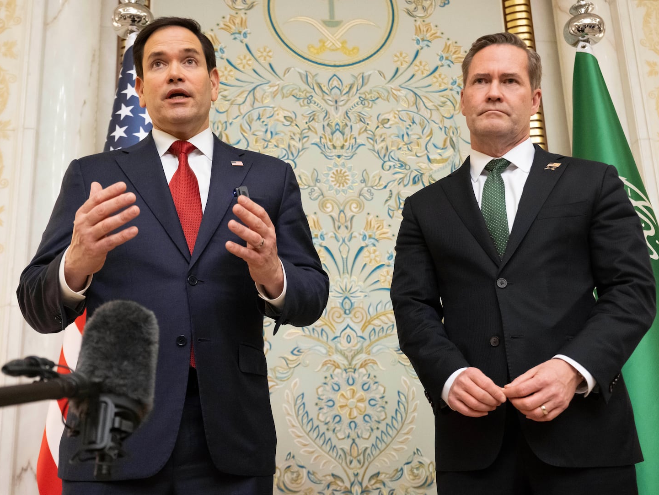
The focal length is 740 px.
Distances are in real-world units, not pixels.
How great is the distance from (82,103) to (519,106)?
2.24 meters

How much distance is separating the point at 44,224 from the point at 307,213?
4.08ft

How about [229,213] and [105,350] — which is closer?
[105,350]

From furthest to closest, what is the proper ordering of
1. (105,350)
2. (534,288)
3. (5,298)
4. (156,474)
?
(5,298) → (534,288) → (156,474) → (105,350)

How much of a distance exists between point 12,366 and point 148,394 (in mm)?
176

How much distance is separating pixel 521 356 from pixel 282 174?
832 millimetres

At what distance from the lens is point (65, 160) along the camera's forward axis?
3492 millimetres

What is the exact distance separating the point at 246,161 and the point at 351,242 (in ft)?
5.45

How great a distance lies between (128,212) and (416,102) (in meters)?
2.69

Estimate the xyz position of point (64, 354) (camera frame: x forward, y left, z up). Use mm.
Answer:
(2916, 1050, -422)

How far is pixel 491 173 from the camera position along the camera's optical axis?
228 cm

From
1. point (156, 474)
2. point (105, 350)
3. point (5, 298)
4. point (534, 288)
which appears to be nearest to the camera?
point (105, 350)

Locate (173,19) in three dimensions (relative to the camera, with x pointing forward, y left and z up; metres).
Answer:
(2.33, 0.49, 0.72)

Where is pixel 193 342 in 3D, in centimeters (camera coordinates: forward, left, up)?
(177, 33, -23)

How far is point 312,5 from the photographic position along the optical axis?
4.09 meters

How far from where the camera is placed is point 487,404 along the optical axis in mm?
1825

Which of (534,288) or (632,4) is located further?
(632,4)

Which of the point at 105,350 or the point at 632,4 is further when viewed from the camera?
the point at 632,4

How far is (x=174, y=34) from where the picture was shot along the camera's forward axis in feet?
7.48

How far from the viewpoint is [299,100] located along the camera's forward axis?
3907mm

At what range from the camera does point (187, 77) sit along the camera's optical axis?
2165mm

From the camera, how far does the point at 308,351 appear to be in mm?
3536

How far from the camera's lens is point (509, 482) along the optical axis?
6.19 feet
